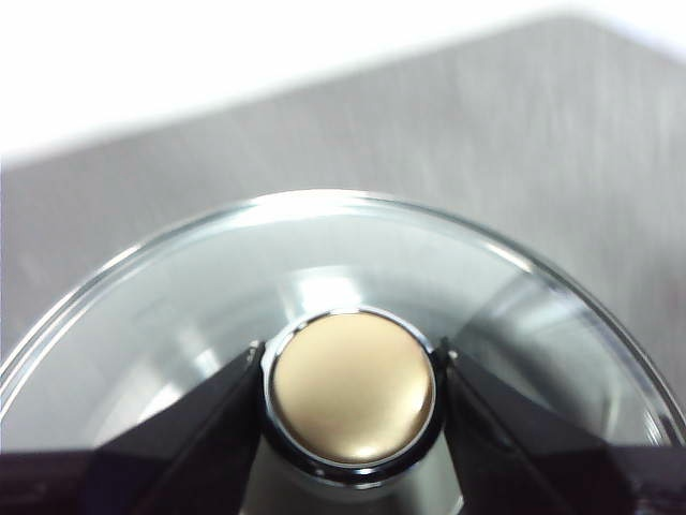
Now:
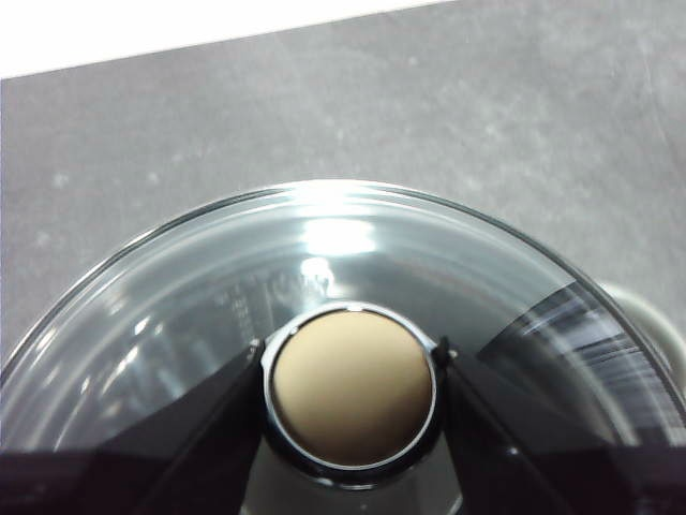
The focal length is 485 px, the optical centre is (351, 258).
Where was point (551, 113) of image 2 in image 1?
[477, 156]
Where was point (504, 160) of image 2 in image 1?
[441, 199]
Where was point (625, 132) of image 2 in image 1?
[542, 167]
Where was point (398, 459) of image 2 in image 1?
moved
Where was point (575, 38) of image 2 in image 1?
[489, 91]
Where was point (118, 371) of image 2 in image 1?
hidden
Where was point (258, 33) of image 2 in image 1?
[206, 106]
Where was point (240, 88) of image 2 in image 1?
[194, 156]
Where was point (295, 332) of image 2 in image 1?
moved
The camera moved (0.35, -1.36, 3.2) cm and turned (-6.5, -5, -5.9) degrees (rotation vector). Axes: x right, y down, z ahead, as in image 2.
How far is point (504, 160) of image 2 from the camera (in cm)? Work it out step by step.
In image 1: (441, 199)
Lens distortion: small
With the camera's turn undone = (441, 199) rotated by (6.5, 5, 5.9) degrees = (497, 153)
Parallax in x = 497 − 504 = -7 px, too small to triangulate
Depth ≈ 45.8 cm
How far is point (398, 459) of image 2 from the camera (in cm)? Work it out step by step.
In image 1: it moved, so can't triangulate
Depth ≈ 11.0 cm
